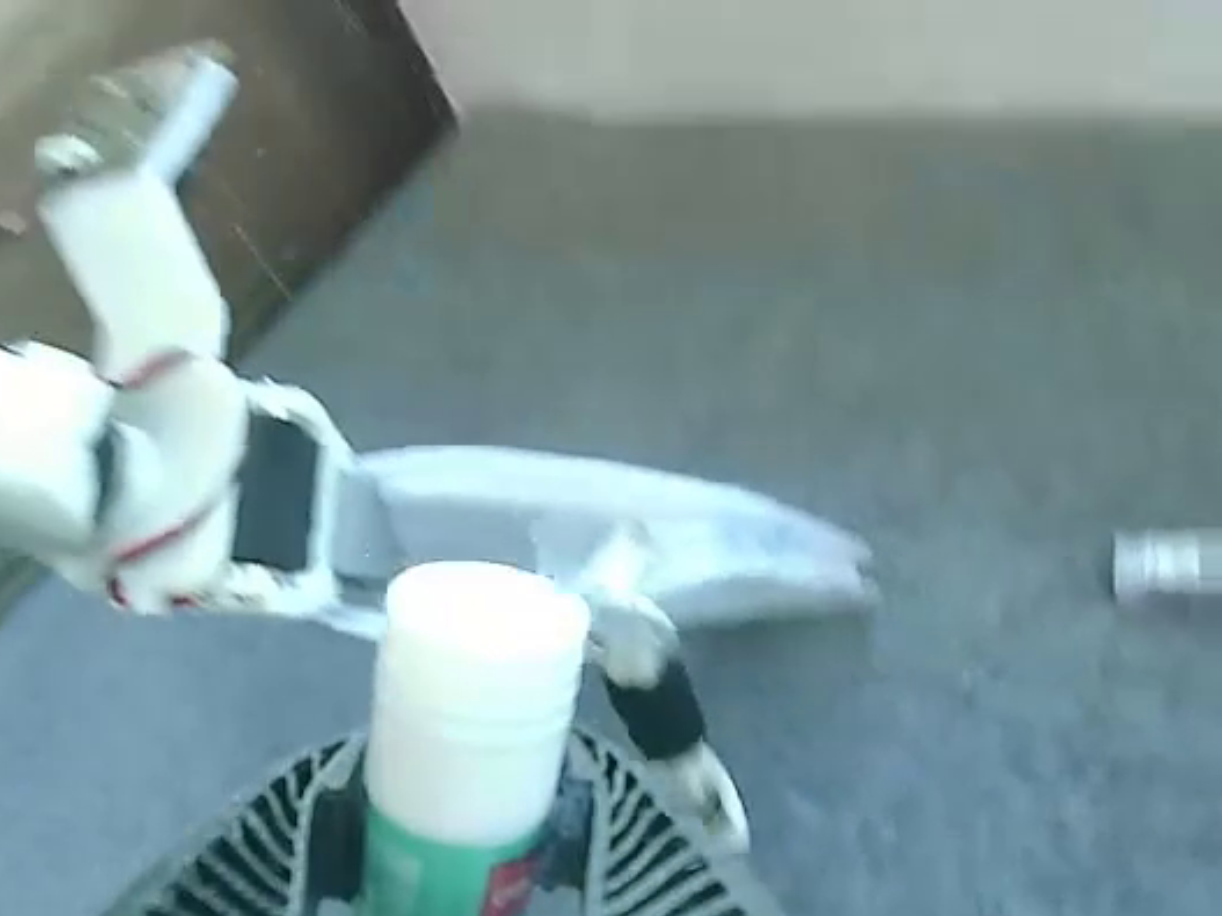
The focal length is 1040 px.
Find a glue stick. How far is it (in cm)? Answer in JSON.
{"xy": [446, 835], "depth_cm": 10.9}
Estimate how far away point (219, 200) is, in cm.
75.0
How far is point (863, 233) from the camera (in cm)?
50.0
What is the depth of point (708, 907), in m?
0.097
